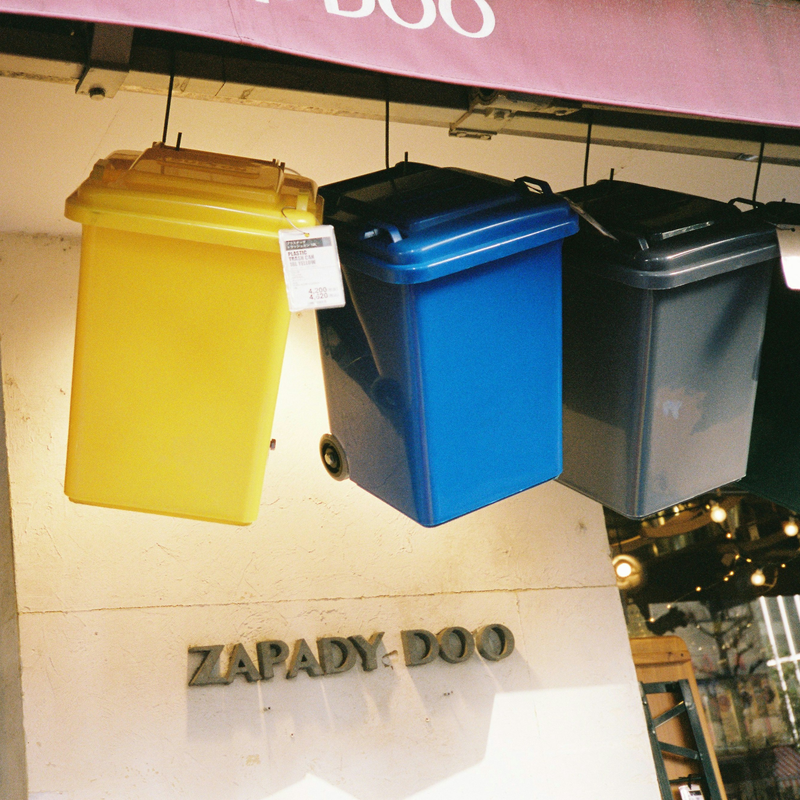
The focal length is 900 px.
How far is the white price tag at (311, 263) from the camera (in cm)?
147.9
